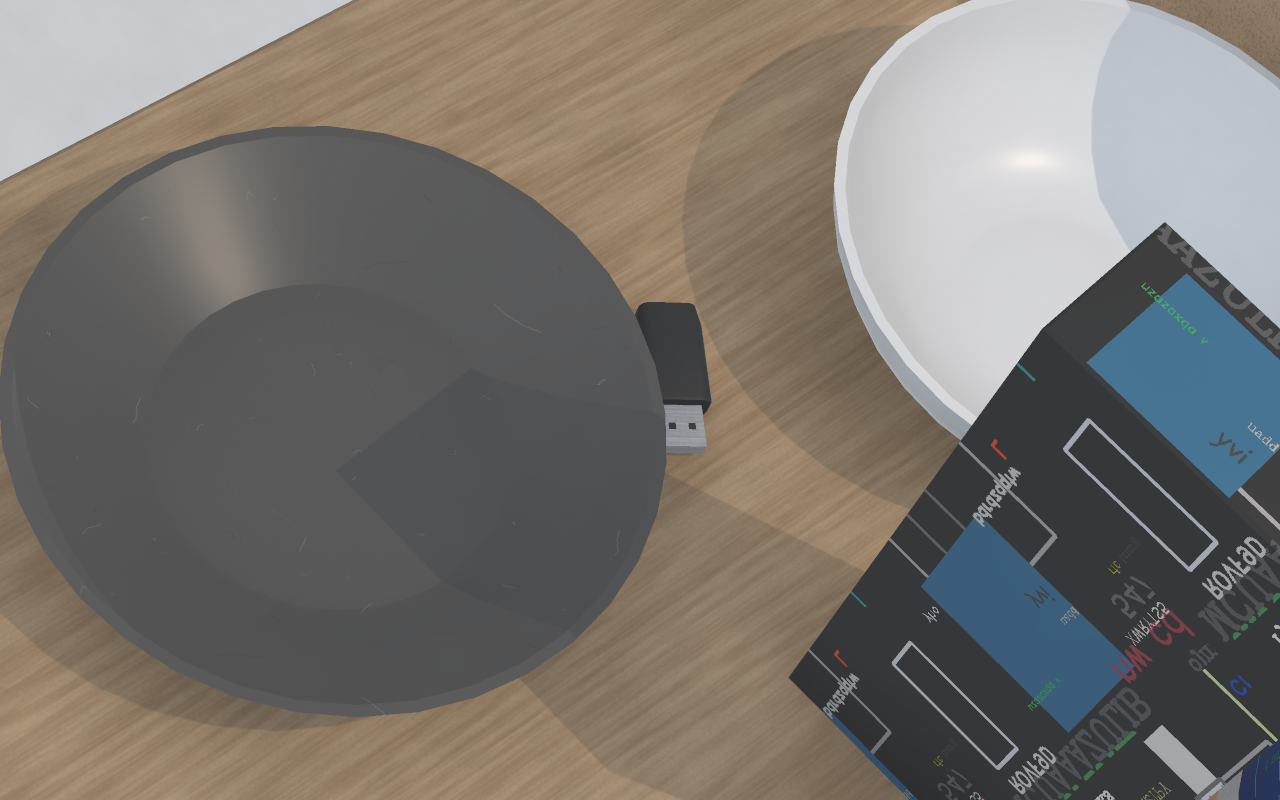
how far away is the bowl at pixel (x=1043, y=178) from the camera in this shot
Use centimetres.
76

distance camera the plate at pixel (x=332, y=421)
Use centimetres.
67

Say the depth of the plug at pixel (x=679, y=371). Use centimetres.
69

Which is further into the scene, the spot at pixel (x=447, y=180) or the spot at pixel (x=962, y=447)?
spot at pixel (x=447, y=180)

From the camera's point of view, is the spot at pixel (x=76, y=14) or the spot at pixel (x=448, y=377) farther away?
spot at pixel (x=76, y=14)

